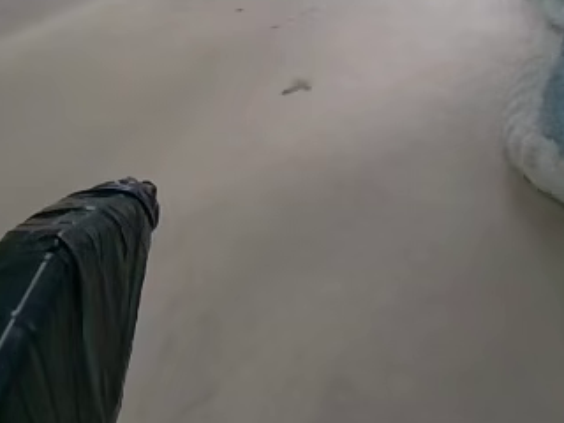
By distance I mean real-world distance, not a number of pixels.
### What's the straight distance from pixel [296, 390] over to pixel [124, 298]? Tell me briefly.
Pixel [296, 390] and pixel [124, 298] are 2.1 inches apart.

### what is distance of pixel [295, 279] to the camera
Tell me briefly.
Looking through the camera, pixel [295, 279] is about 5.9 inches away.

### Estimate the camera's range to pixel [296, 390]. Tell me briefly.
Pixel [296, 390] lies at roughly 5.3 inches from the camera.

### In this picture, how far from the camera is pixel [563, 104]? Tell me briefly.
The distance between the lens and pixel [563, 104] is 5.9 inches.

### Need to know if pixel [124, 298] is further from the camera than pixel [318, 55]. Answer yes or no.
No.

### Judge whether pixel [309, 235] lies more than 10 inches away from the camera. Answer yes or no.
No.

